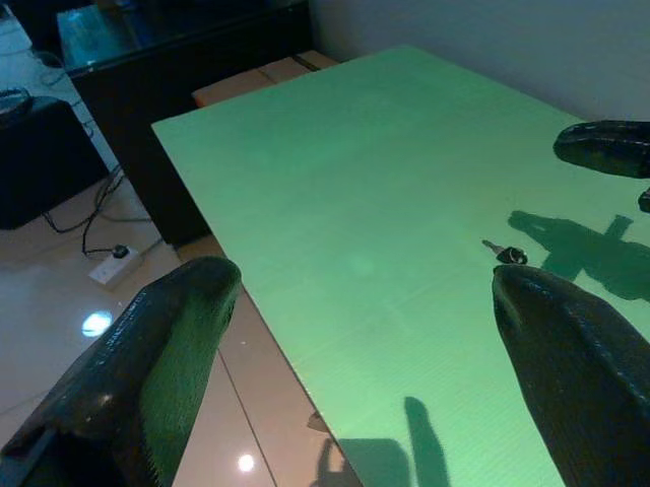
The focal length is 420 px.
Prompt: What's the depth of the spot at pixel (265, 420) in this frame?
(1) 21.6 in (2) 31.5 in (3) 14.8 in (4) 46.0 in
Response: 2

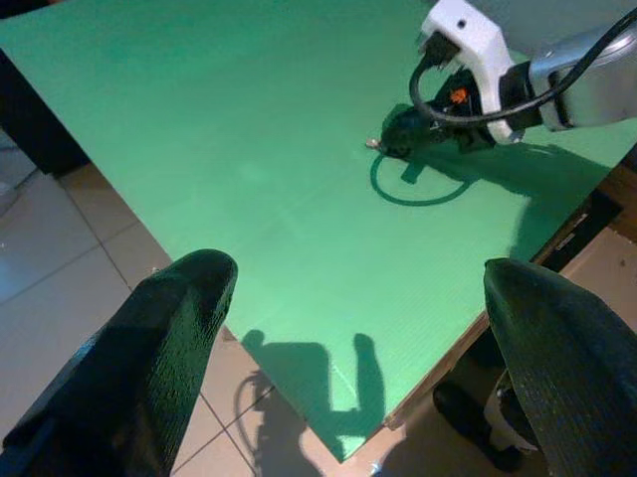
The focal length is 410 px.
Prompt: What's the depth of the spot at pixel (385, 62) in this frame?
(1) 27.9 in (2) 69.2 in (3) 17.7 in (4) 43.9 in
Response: 3

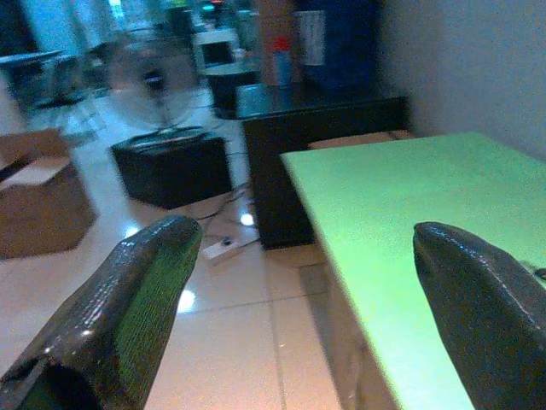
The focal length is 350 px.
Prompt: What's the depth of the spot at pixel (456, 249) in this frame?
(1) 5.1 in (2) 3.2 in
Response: 2

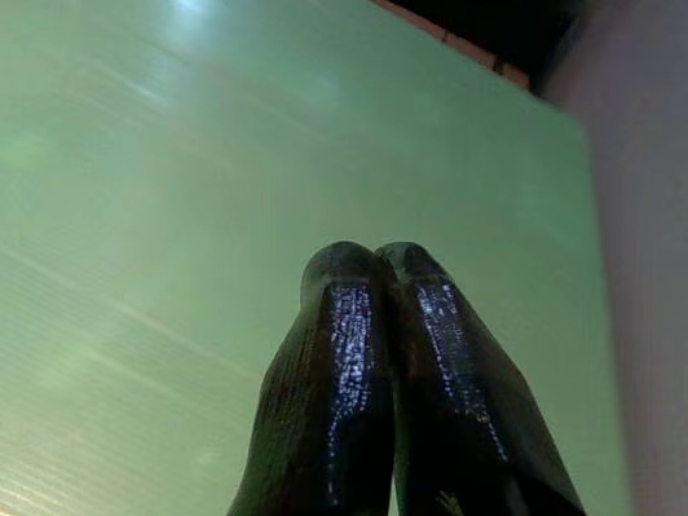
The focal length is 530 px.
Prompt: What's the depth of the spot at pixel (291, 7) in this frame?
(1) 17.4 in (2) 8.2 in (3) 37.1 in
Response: 1

